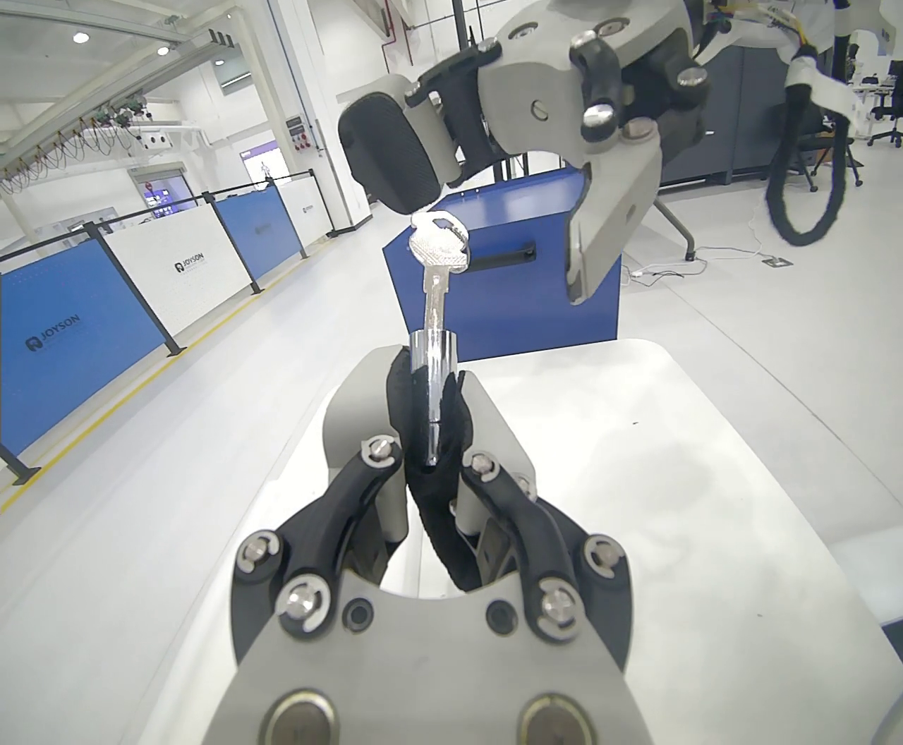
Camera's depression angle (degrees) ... 31
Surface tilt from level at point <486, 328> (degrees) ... 90
